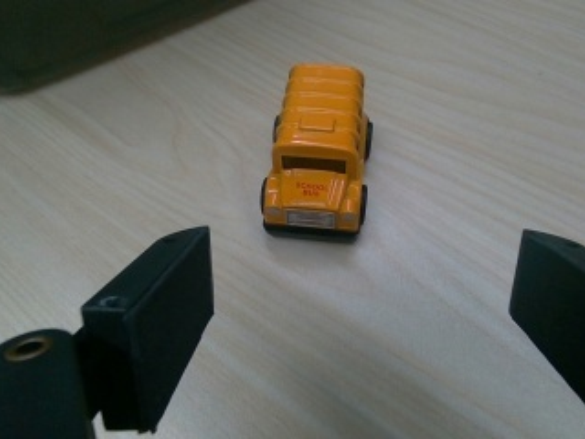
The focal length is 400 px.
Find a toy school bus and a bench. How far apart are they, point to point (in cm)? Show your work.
Toy school bus: at (317, 152), depth ≈ 13.9 cm
Bench: at (521, 110), depth ≈ 19.3 cm
Difference in the image plane ≈ 10.4 cm
Depth difference = 19.3 - 13.9 = 5.4 cm
Straight-line distance = √(difference in the image plane² + depth difference²) = √(10.4² + 5.4²) = 11.7 cm
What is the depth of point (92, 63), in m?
0.212
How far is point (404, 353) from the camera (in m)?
0.137
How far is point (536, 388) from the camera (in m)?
0.131
